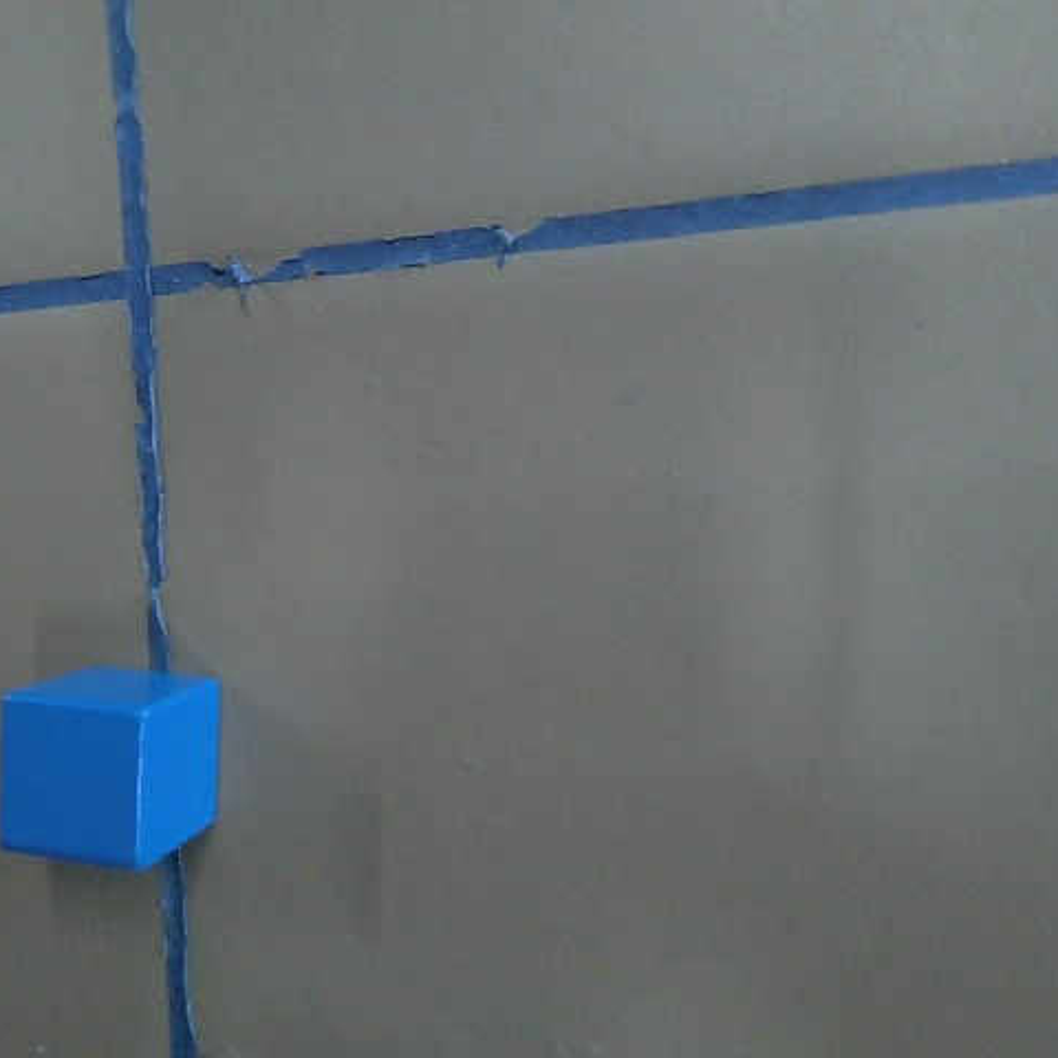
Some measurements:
Q: What's the blue block at pixel 109,783's width (millimetres)?
A: 66 mm
Q: What's the range from the camera to the blue block at pixel 109,783 (millimetres)?
A: 298 mm
